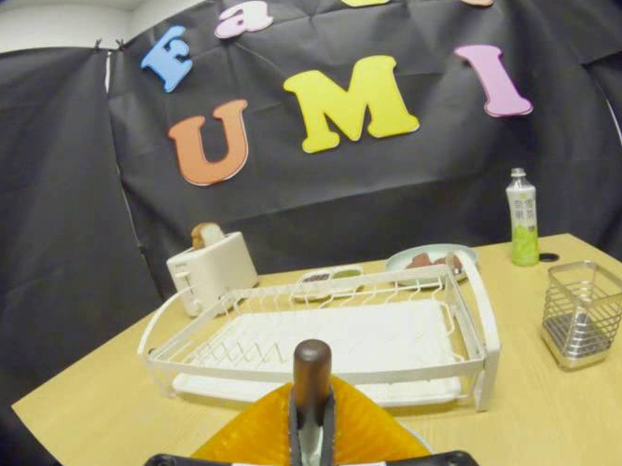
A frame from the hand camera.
[request] Which of the two, the surface at x=320, y=242 or the pale green plate at pixel x=434, y=253, is further from the camera?
[reply] the surface at x=320, y=242
[request] Work out how far the surface at x=297, y=130 is from the camera's viewpoint. Measure in m.
[reply] 0.875 meters
[request] From this vantage point, how far off is the surface at x=182, y=368 in m?
[reply] 0.284 meters
[request] I'm trying to tell which is farther from the camera, the surface at x=240, y=429 or the surface at x=487, y=325.
[reply] the surface at x=487, y=325
[request] How far does the surface at x=140, y=374 lie from the point of view of this shot in m?
[reply] 0.389 meters
[request] i need the depth for the surface at x=364, y=414
Measure in m.
[reply] 0.097 meters
[request] Not the pixel distance, the real one: how far is the surface at x=182, y=368 from the surface at x=240, y=429 in m?
[reply] 0.250 meters
[request] Between the pale green plate at pixel x=434, y=253 and the surface at x=140, y=374, how far is it in m?
[reply] 0.712 meters
